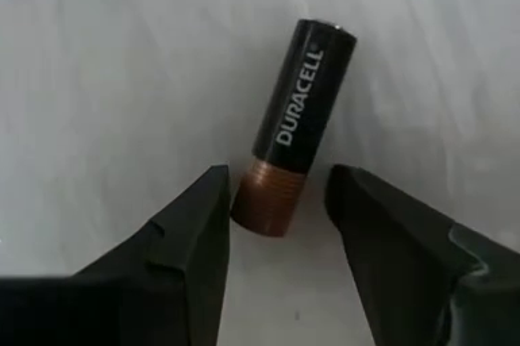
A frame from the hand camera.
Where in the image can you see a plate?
I don't see any plate in this image.
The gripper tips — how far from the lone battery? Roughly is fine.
Roughly 1 inch.
